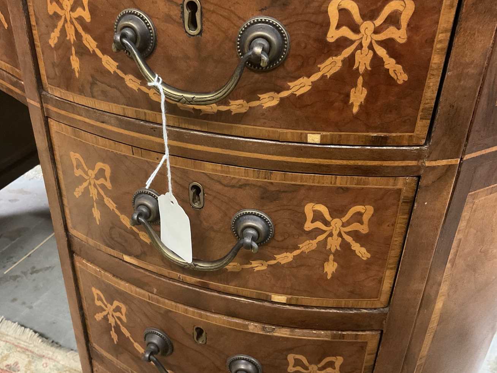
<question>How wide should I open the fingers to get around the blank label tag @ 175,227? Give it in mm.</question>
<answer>28 mm</answer>
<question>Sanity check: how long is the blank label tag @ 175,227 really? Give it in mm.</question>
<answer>64 mm</answer>
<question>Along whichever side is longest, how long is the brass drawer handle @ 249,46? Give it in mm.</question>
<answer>132 mm</answer>
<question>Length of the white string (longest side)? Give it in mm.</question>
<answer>97 mm</answer>
